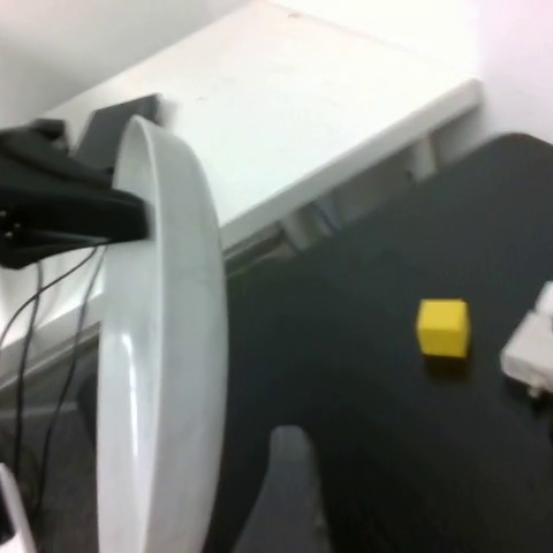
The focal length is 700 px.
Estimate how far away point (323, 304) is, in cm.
71.1
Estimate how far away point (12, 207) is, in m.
0.309
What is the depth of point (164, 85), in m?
1.190
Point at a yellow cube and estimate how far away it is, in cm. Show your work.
Location: (442, 327)
Endpoints: (443, 300), (443, 356)
Apparent size = 356 − 300 = 56 px
Actual size ≈ 5.0 cm
Distance from the camera = focal length × actual size / apparent size = 700 × 5.0 / 56 = 62.5 cm
